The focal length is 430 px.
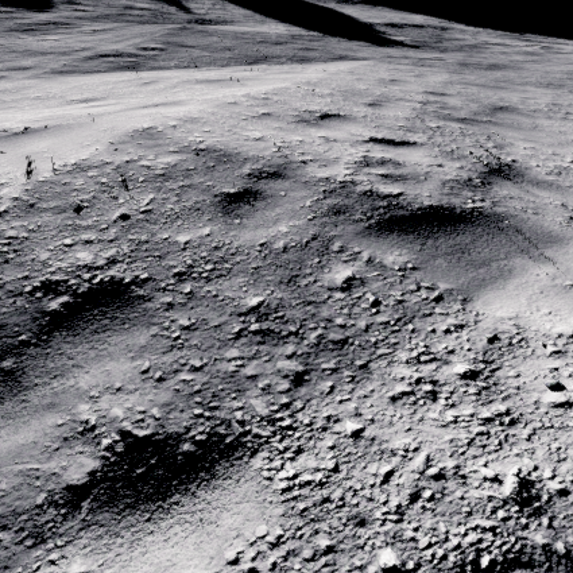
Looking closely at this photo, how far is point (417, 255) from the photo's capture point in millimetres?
2803

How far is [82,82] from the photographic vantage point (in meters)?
8.08

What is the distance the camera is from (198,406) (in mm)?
1913

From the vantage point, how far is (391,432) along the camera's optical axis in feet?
5.85

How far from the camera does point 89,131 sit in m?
4.01

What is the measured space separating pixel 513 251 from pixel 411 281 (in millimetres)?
815

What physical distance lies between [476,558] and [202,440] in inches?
41.3

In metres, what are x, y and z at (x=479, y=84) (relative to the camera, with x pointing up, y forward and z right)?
(4.54, 9.79, 4.31)

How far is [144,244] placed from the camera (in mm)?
2709

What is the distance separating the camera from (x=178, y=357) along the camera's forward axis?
209 cm

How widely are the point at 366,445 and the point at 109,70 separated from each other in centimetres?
1077

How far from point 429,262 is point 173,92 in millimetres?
5816

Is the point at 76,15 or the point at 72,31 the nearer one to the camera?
the point at 72,31

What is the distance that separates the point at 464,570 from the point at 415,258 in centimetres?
180

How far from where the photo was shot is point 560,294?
8.17 feet

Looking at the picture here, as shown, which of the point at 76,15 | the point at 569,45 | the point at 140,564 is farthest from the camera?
the point at 569,45

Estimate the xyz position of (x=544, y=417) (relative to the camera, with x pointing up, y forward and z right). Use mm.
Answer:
(-525, 1789, 1032)

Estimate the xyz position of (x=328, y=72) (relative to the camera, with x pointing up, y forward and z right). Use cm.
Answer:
(427, 856, 82)

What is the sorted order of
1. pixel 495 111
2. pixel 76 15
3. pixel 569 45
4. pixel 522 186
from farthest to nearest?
pixel 569 45, pixel 76 15, pixel 495 111, pixel 522 186

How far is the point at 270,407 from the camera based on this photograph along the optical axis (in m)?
1.94

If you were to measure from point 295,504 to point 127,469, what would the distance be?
2.23 ft

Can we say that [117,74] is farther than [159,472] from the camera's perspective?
Yes

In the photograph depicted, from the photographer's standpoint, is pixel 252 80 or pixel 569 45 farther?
pixel 569 45
